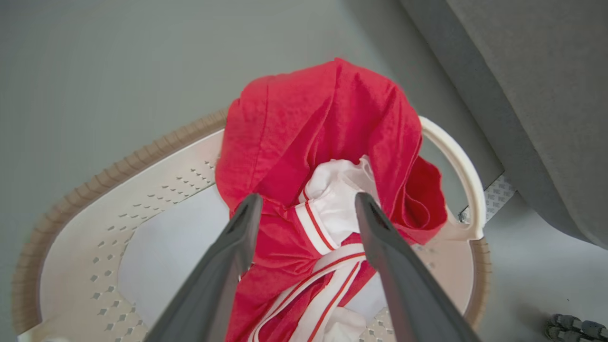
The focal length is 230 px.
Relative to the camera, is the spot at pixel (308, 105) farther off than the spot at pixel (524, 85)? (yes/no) No.
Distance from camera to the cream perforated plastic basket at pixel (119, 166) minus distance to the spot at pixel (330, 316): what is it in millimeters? -64 mm.
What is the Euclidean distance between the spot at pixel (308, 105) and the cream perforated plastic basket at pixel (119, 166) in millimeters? 136 mm.
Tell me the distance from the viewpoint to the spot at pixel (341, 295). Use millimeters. 209 mm.
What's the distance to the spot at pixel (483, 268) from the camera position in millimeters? 176 mm.
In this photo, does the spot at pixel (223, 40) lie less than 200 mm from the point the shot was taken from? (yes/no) No.
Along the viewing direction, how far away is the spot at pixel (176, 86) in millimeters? 306 mm.
